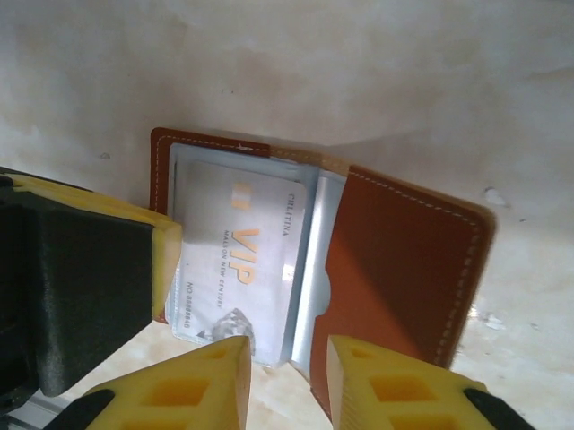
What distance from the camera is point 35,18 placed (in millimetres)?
167

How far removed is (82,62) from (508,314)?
22.4cm

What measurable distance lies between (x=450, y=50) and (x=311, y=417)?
0.607ft

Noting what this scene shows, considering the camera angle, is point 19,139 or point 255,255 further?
point 19,139

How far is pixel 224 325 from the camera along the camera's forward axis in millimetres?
169

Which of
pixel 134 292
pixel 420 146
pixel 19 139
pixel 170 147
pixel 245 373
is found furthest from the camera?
pixel 19 139

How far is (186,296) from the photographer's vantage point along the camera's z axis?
0.171m

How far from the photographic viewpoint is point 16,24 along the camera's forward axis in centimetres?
17.1

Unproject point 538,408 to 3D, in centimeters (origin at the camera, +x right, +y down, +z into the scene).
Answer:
(11.1, 8.4, 15.5)

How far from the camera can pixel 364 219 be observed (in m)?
0.127

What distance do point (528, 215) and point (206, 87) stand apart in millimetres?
142

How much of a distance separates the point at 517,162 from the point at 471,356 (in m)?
0.087

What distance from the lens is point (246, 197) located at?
0.150m

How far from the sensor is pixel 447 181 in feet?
0.456

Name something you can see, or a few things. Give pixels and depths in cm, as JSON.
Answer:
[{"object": "VIP credit card", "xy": [238, 260], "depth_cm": 15.9}]

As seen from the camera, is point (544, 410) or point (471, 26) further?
point (544, 410)

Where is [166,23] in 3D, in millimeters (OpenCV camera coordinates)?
(-52, -84, 151)

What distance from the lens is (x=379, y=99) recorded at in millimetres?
137
